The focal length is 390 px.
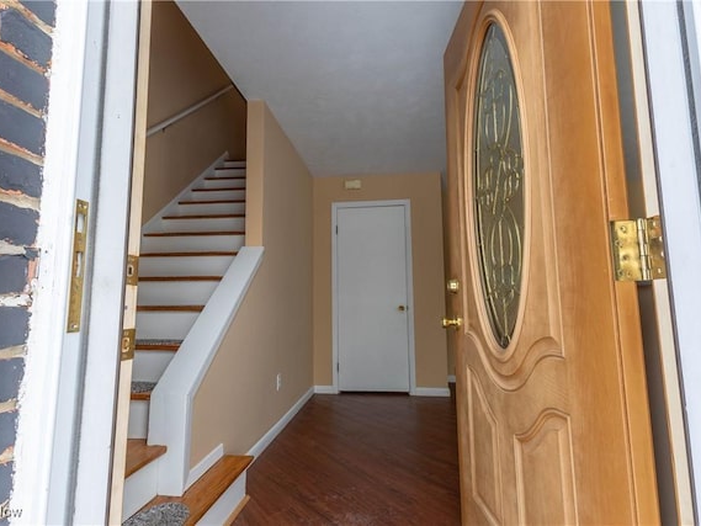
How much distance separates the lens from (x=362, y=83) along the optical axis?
2425 millimetres

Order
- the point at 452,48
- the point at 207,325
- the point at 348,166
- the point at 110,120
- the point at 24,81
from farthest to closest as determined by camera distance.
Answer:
the point at 348,166
the point at 207,325
the point at 452,48
the point at 110,120
the point at 24,81

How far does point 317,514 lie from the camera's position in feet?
5.86

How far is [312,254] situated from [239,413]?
222 cm

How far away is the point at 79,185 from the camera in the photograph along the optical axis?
1.81 feet

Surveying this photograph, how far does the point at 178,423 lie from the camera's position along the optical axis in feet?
5.21

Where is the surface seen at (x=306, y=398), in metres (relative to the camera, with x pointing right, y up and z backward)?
(-0.43, -1.30, -3.70)

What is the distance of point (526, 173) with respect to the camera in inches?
36.6

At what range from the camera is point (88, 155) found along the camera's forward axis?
56cm

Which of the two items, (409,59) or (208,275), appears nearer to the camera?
(409,59)

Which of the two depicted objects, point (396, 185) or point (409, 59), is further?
point (396, 185)

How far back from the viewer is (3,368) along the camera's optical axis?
464 mm

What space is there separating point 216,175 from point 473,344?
12.0 ft

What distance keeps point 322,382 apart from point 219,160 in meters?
2.77

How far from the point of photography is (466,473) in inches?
52.6

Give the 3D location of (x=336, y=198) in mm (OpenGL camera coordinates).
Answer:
(-151, 706, -4257)

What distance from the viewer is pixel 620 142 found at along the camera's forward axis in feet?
2.16

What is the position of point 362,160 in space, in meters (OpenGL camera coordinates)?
(0.12, 1.01, -3.80)

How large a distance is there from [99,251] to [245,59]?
1985mm

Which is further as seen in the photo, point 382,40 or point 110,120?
point 382,40

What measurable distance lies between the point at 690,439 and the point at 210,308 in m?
1.91

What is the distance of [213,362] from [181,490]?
535 mm

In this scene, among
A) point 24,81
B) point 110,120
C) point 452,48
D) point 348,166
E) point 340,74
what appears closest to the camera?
point 24,81
